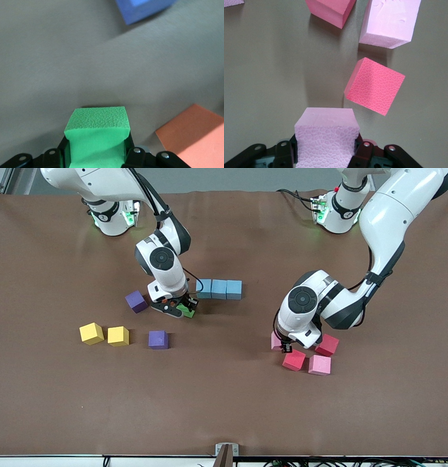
**Give the depth of the orange block near (x=196, y=134) relative to the camera.**
14.8 cm

**In terms of distance to the camera, which is greater: point (x=175, y=24) or the green block near (x=96, y=137)?**
point (x=175, y=24)

**Camera-to-point (x=31, y=85) range?**
19.5 cm

**Okay, how far behind point (x=64, y=166) does point (x=183, y=95) sit?**
7.4 cm

